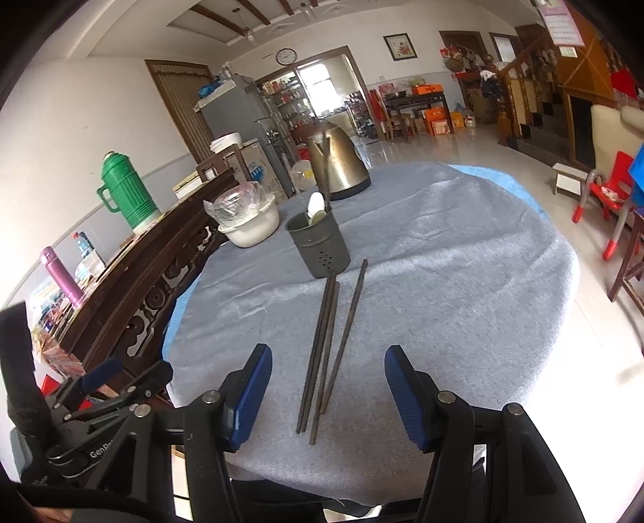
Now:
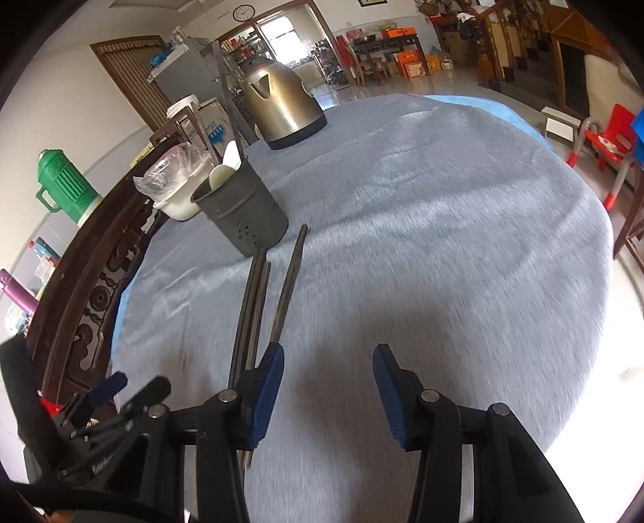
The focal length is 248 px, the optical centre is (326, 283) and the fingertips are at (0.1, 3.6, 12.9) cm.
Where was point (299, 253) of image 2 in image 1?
[363, 277]
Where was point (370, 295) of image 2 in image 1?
[411, 304]
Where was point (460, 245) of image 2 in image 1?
[467, 275]
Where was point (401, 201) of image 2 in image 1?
[430, 248]
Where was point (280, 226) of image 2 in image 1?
[346, 260]
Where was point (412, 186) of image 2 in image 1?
[438, 239]
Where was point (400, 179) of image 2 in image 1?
[429, 234]
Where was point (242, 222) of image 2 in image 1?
[325, 252]
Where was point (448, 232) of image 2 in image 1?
[459, 268]
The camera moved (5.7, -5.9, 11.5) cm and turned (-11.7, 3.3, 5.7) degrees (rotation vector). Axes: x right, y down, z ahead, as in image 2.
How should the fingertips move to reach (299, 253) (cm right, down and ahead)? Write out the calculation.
Match in image 1: (363, 277)
Lens distortion: small
With the camera's turn undone = (363, 277) rotated by (11.7, -3.3, -5.7) degrees = (346, 223)
Shift in x = 346 - 299 = 47 px
Pixels from centre = 346 - 326 = 20 px
Depth = (focal length * move right - pixels from centre * move ahead) / shift = (248 * 5.7 - 20 * 11.5) / 47 = (1413.6 - 230) / 47 = 1183.6 / 47 = 25.2 cm
Right of the camera = (x - centre x) * depth / focal length = (299 - 326) * 25.2 / 248 = -2.7 cm
Down from the camera = (y - centre y) * depth / focal length = (253 - 283) * 25.2 / 248 = -3.0 cm
From the fingertips = (right, down, depth) - fingertips = (-2.7, -3.0, 25.2) - (0.1, 3.6, 12.9) = (-2.8, -6.6, 12.3) cm
Would closing now pinch that exact spot? no
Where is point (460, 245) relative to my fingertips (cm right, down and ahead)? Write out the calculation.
Match in image 1: (467, 275)
Lens distortion: large, but it has little effect on this depth
With the camera's turn undone = (467, 275) rotated by (11.7, -3.3, -5.7) degrees = (449, 211)
Shift in y = 211 - 245 = -34 px
Pixels from centre = 211 - 283 = -72 px
Depth = (focal length * move down - pixels from centre * move ahead) / shift = (248 * (-5.9) - (-72) * 11.5) / (-34) = (-1463.2 - (-828)) / (-34) = -635.2 / (-34) = 18.7 cm
Right of the camera ≈ 11.5 cm
Down from the camera ≈ -3.2 cm
From the fingertips = (right, down, depth) - fingertips = (11.5, -3.2, 18.7) - (0.1, 3.6, 12.9) = (11.4, -6.8, 5.8) cm
Would closing now pinch that exact spot? no
